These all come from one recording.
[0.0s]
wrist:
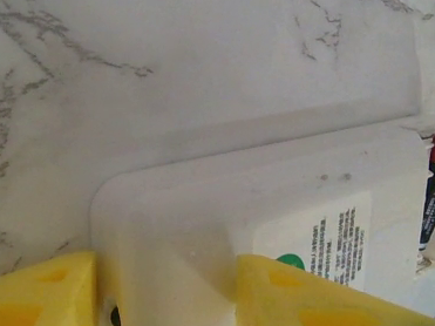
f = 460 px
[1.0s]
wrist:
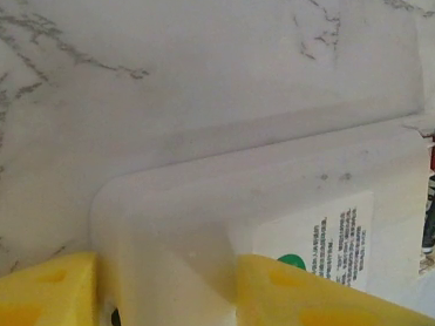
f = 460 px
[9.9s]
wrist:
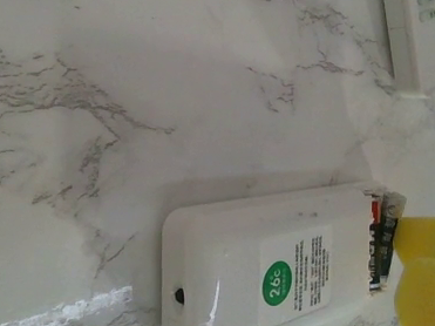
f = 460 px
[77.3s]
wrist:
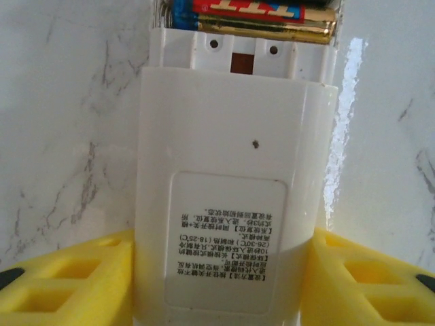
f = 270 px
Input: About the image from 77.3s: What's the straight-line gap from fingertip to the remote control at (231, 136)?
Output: 2in
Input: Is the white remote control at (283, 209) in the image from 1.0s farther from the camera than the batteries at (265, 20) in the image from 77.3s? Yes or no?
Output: yes
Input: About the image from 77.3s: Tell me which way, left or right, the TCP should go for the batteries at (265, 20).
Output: right
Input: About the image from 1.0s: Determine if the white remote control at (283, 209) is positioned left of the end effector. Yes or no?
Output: no
